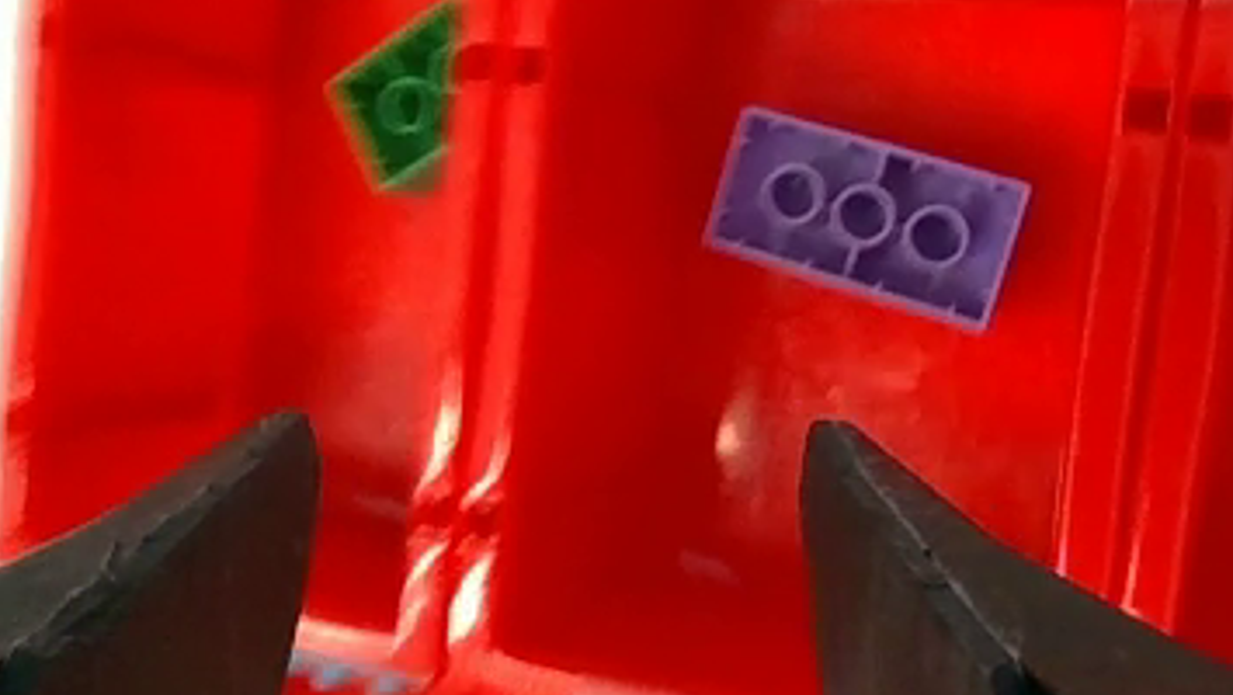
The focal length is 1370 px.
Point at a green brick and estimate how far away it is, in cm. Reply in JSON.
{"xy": [394, 99], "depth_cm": 32.9}
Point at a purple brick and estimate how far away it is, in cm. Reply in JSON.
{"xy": [866, 213], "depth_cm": 29.2}
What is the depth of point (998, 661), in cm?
8.2
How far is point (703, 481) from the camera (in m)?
0.33
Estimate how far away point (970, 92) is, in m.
0.30
